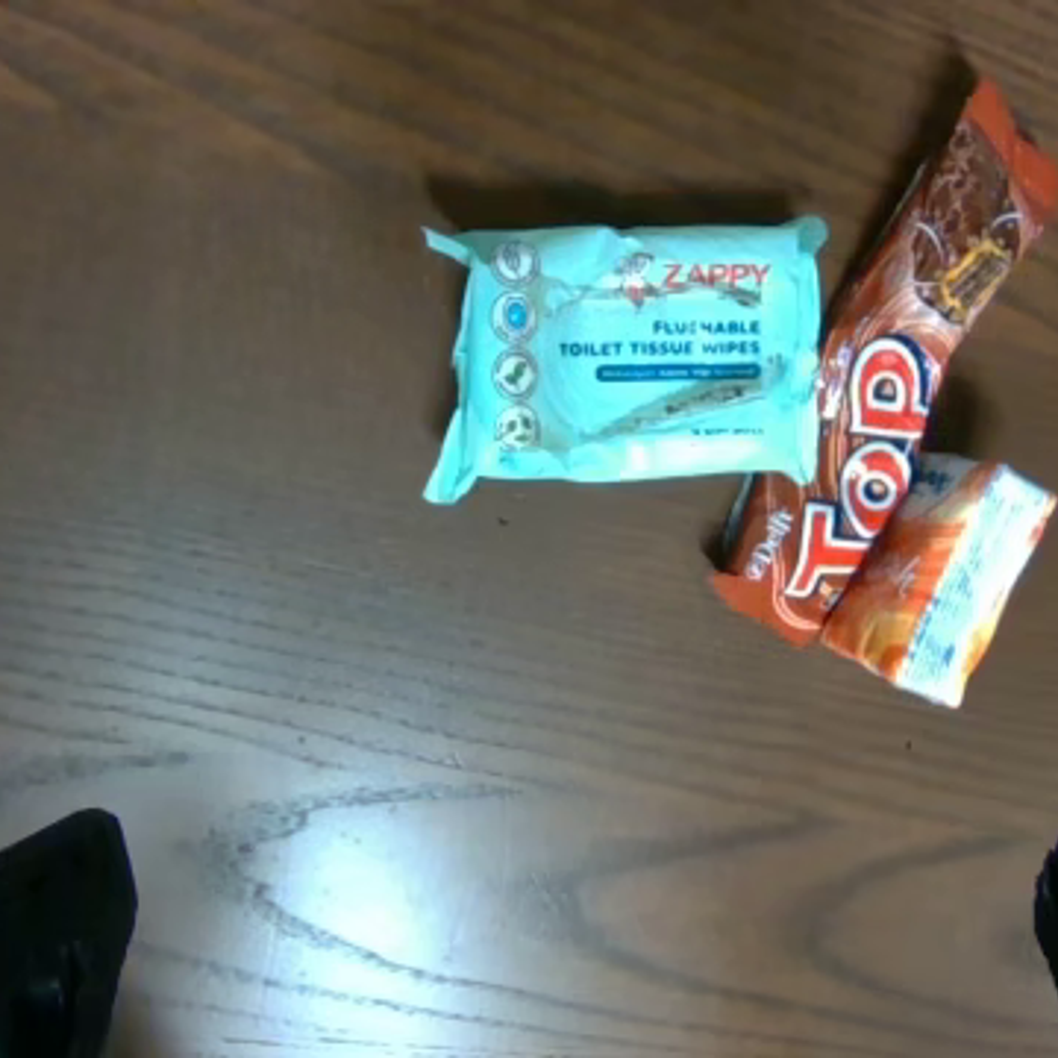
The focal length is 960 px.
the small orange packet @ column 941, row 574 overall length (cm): 7.1
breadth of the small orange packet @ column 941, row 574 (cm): 4.3
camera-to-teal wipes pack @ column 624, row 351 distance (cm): 27.5
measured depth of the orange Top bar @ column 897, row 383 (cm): 29.7
